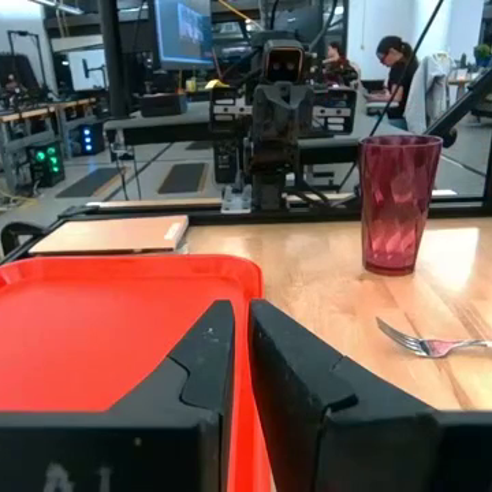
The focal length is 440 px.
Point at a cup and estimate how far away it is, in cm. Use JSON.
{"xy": [398, 156], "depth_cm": 49.9}
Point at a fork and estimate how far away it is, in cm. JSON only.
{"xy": [425, 347], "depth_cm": 40.2}
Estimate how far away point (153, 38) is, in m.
1.04
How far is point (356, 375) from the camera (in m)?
0.07
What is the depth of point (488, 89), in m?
0.66
